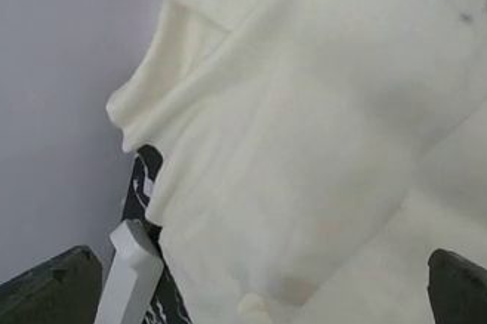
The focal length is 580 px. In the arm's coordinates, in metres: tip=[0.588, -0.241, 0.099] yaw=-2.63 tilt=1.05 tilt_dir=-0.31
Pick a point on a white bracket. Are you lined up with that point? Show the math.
White bracket: pixel (129, 287)
Going straight down, the gripper lands at: (447, 221)
Gap right in the picture ≈ -0.218 m
Gap up in the picture ≈ -0.083 m
Picture right, in the arm's axes = (cos(yaw), sin(yaw)) = (cos(-2.63), sin(-2.63)) = (-0.872, -0.490)
Picture up, in the arm's axes = (-sin(yaw), cos(yaw)) = (0.490, -0.872)
Move = gap right × picture right + gap up × picture up = -0.218 × (-0.872, -0.490) + (-0.083) × (0.490, -0.872) = (0.149, 0.179) m
Goal = tip + move = (0.588, -0.241) + (0.149, 0.179) = (0.737, -0.062) m
Distance to move = √(0.149² + 0.179²) = 0.233 m
Lined up (within 0.02 m)? 0.233 ≥ 0.02, so no
